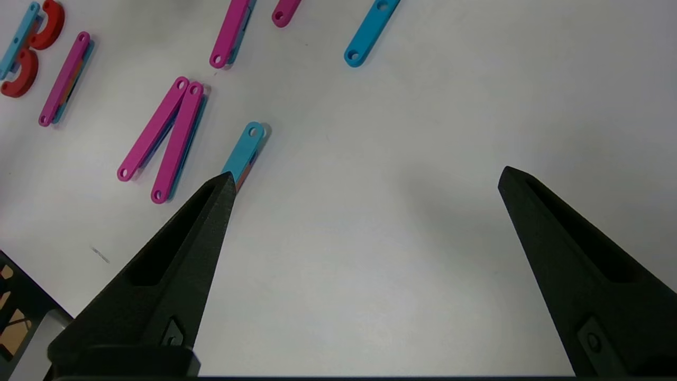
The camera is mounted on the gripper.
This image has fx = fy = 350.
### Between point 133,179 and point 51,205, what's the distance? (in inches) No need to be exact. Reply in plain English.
Measured in 3D, the distance from point 133,179 to point 51,205 is 5 in.

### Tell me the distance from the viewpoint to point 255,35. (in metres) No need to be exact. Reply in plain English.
The estimated depth of point 255,35 from the camera is 0.35 m.

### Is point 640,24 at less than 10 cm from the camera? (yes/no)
no

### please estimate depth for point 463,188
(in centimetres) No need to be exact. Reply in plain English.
In camera coordinates, point 463,188 has a depth of 26 cm.

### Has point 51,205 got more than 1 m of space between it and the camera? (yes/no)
no

